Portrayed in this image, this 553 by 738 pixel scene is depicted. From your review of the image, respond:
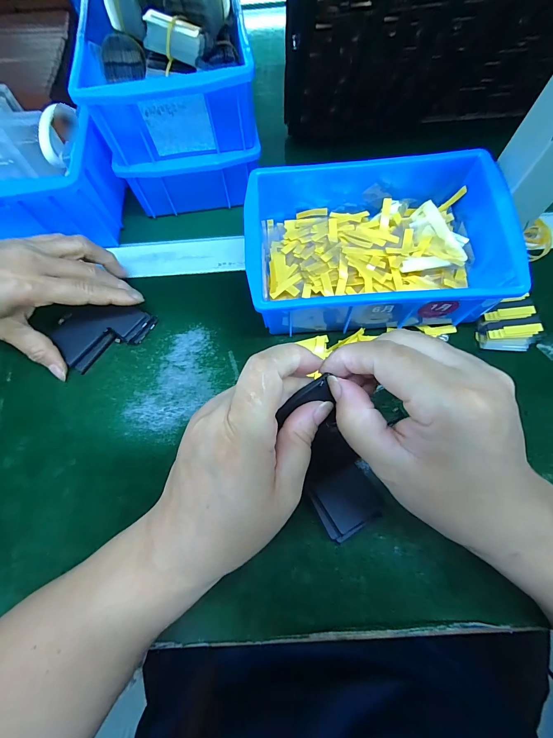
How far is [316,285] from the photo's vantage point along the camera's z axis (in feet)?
0.909

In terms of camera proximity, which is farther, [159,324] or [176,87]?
[159,324]

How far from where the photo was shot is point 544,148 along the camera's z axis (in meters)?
0.217

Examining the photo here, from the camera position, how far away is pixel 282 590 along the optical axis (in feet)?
0.740

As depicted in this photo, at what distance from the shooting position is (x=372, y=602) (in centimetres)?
22.2

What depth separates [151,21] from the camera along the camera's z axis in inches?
9.38

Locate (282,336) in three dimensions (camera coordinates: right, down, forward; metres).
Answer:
(0.005, -0.029, 0.293)

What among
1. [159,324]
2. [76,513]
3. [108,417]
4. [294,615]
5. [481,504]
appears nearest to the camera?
[481,504]

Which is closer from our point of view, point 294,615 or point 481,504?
point 481,504

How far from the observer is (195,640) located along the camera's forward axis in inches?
8.62

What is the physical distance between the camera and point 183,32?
0.238 meters

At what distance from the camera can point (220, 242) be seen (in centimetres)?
32.7

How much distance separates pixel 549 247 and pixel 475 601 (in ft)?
1.020

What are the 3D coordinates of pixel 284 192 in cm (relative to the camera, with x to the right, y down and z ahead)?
(0.8, -16.7, 30.7)

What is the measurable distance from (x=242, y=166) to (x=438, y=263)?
0.654ft

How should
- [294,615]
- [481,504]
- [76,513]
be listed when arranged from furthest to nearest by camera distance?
[76,513]
[294,615]
[481,504]

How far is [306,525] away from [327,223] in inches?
10.14

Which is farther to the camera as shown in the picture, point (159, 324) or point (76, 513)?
point (159, 324)

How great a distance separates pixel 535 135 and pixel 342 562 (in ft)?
1.071

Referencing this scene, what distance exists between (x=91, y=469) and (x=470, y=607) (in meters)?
0.293

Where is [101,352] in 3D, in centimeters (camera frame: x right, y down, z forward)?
(-15.7, -1.5, 29.1)

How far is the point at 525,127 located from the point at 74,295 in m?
0.354

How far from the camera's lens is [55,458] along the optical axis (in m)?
0.262
